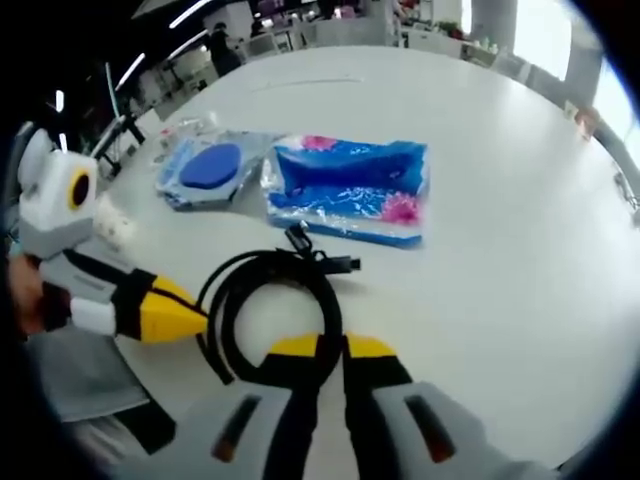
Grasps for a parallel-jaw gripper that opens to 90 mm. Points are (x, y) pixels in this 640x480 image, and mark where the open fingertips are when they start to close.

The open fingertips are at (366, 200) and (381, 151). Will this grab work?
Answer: No

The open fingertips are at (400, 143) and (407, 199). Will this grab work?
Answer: No

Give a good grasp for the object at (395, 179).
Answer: [[306, 196], [334, 150]]

